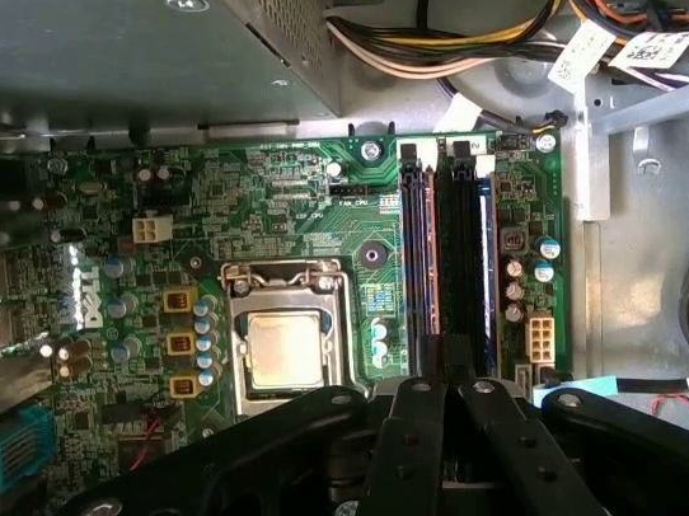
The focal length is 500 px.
Let's figure out how wide the square processor socket at pixel [282, 360] is. (Unit: metres)
0.031 metres
What's the distance to the green motherboard at pixel [187, 281] from the camera position in metres?
0.212 metres
